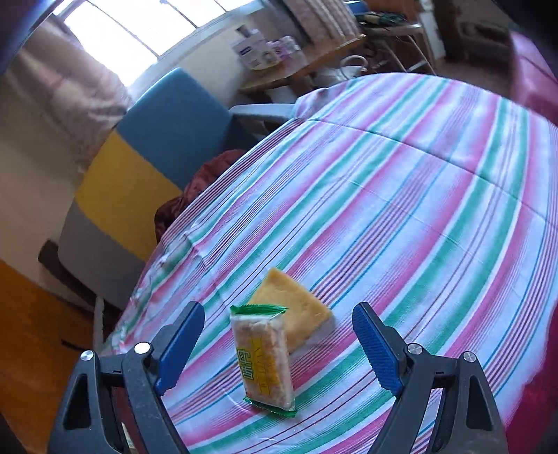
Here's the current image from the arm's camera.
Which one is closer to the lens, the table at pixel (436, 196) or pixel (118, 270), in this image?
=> the table at pixel (436, 196)
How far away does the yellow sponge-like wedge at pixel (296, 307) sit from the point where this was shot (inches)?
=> 7.3 in
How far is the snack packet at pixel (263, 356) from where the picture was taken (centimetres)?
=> 16.1 cm
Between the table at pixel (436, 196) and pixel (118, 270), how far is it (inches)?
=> 45.3 in
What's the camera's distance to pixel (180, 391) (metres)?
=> 0.235 m
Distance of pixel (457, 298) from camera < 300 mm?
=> yes
